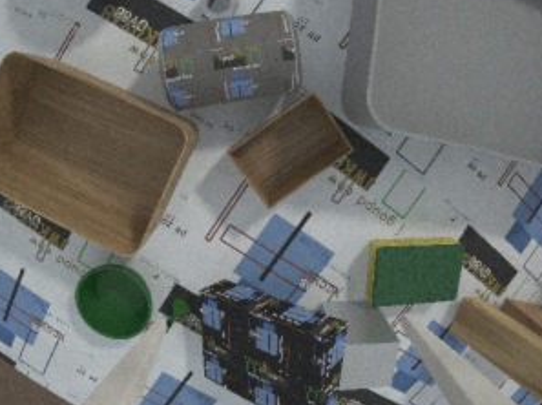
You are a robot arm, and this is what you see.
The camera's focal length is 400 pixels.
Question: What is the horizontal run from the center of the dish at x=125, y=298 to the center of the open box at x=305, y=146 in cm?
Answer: approx. 23.3 cm

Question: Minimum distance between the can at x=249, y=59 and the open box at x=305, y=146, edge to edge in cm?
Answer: approx. 0.7 cm

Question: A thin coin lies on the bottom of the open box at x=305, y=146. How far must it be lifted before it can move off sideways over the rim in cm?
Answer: approx. 3.9 cm

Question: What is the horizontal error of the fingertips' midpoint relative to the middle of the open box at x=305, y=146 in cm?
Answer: approx. 5.2 cm

